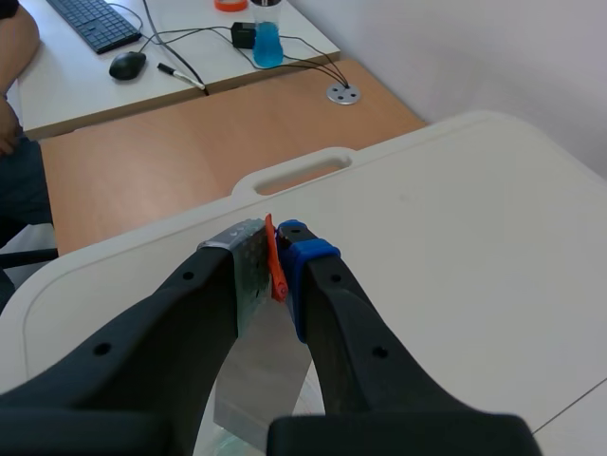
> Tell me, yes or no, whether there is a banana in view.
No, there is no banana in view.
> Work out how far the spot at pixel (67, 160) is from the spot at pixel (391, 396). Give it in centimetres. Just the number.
77
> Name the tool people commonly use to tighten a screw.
A screwdriver
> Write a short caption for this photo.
A robot gripper at work over a white surface beside a desk.
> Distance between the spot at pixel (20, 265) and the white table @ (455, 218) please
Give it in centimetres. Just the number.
137
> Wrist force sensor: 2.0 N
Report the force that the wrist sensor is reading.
2.0 N
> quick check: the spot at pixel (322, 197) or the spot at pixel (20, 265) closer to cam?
spot at pixel (322, 197)
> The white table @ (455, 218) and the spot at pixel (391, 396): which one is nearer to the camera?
spot at pixel (391, 396)
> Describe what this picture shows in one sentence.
A dark two-fingered gripper reaches over a white board with a handle slot, with a desk holding a keyboard and mouse behind it and part of a person at the left edge.
